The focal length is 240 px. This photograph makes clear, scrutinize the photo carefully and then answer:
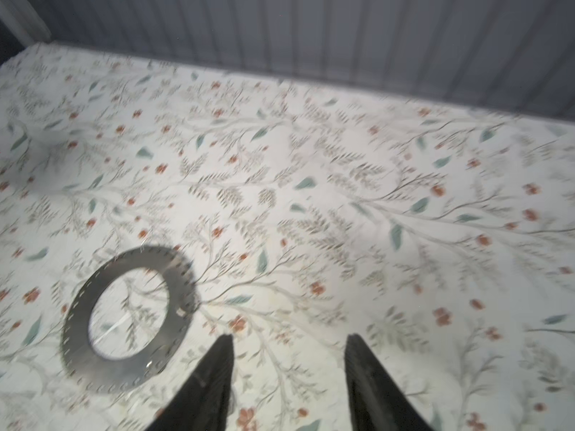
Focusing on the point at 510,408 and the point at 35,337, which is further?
the point at 35,337

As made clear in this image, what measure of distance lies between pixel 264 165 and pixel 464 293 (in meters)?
0.283

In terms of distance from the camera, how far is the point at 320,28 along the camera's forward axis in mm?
399

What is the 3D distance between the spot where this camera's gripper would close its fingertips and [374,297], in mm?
190

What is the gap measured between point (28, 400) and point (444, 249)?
44.7 cm

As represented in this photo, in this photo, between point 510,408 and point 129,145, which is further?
point 129,145

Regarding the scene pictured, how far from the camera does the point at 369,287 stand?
264 millimetres

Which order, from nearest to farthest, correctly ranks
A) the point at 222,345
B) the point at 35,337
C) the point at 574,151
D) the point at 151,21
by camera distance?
the point at 222,345, the point at 35,337, the point at 574,151, the point at 151,21

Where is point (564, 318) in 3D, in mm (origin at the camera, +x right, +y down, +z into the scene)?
(274, 95, 239)

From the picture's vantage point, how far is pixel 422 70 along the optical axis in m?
0.400

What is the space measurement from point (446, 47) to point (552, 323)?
0.364 metres

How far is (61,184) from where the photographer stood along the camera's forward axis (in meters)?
0.358

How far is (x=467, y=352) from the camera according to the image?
231mm

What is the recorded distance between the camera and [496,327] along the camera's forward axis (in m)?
0.239

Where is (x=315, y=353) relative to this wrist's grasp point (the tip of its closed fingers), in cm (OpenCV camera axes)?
(2.7, 7.7, 14.3)

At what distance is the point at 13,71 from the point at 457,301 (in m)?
0.892

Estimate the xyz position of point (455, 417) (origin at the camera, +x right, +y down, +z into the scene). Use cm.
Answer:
(14.4, 16.2, 21.0)

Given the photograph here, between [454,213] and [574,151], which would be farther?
[574,151]

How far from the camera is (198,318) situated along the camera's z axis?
0.260m

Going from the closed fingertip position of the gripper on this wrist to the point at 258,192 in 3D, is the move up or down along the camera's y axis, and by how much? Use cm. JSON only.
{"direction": "up", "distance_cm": 7.8}

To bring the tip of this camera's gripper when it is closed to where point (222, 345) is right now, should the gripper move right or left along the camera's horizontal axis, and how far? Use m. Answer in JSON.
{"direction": "left", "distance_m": 0.023}

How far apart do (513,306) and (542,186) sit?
16.9 centimetres

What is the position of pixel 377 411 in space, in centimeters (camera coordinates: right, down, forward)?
(2.4, 4.8, 6.5)

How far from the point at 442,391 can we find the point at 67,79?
0.763m

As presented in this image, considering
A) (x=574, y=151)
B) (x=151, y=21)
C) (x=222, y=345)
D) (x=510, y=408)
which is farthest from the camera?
(x=151, y=21)

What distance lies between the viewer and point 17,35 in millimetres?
568

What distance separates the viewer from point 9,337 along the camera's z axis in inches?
10.32
